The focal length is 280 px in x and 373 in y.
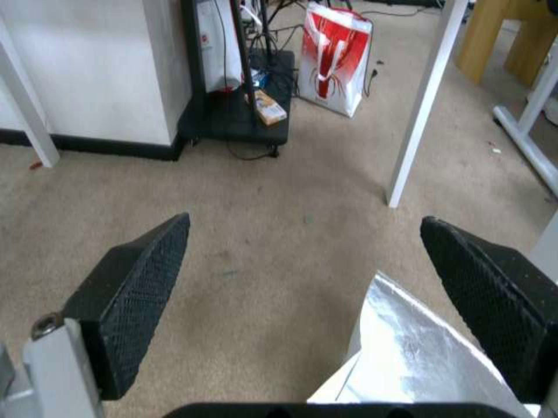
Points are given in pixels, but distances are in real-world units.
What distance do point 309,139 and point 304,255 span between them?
48.9 cm

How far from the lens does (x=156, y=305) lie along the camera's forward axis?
0.086 m

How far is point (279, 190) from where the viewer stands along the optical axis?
992 millimetres

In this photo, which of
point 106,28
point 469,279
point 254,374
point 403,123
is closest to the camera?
point 469,279

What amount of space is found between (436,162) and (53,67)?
140.3 centimetres

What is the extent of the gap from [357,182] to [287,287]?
453 millimetres

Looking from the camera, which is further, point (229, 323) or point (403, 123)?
point (403, 123)

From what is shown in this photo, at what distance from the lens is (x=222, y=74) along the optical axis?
109.3 centimetres

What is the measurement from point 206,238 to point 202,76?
467 mm

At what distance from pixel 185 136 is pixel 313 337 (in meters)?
0.743

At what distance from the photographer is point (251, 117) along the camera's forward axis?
1105 mm

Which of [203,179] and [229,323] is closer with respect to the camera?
[229,323]

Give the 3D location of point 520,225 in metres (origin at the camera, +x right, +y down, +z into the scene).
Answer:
(0.823, 0.037, 0.945)

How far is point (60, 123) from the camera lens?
1000mm

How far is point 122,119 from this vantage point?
0.976m

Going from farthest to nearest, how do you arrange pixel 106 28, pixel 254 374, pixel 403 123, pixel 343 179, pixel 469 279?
pixel 403 123, pixel 343 179, pixel 106 28, pixel 254 374, pixel 469 279

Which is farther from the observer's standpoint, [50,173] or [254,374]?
[50,173]

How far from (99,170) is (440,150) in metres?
1.354

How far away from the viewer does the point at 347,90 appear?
1.259m

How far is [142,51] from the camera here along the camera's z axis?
84.8 centimetres

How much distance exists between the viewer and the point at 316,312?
0.720m

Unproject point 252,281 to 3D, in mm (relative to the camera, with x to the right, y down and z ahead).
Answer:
(-73, 145, 765)

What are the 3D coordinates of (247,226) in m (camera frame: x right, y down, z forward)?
(-0.099, 0.036, 0.885)
